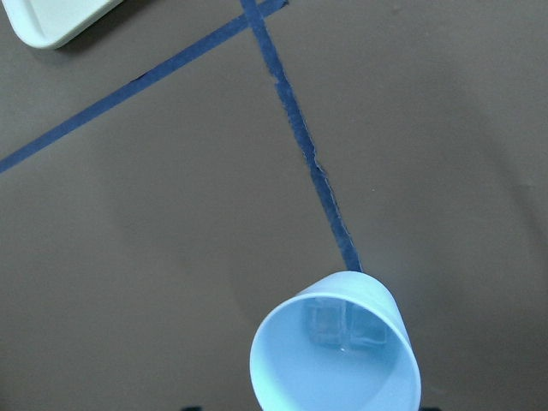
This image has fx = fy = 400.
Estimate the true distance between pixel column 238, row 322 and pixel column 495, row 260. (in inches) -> 6.7 in
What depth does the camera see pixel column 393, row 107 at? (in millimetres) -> About 237 mm.
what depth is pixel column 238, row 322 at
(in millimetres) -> I'd estimate 280 mm.
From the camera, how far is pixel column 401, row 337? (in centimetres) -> I'd estimate 17.7 cm.
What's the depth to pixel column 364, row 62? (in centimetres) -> I'd estimate 24.0 cm.
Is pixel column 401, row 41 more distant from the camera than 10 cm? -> Yes.
